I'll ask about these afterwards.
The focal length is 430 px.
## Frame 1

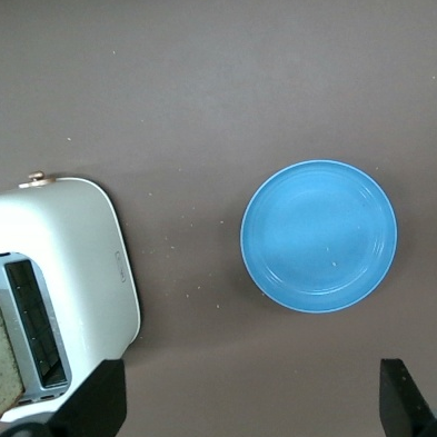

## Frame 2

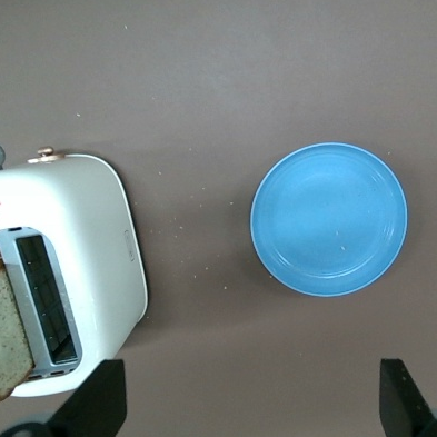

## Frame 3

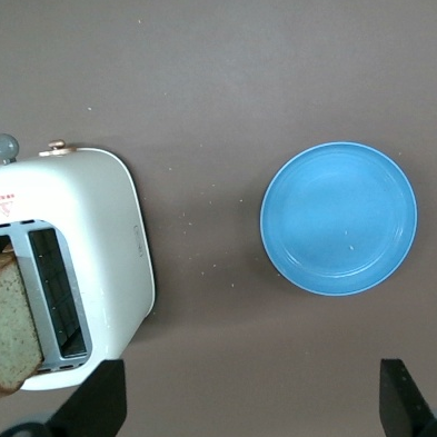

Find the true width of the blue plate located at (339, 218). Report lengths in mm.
200

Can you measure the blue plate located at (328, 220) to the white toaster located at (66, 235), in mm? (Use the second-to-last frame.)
306

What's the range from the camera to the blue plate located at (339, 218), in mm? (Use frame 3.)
556

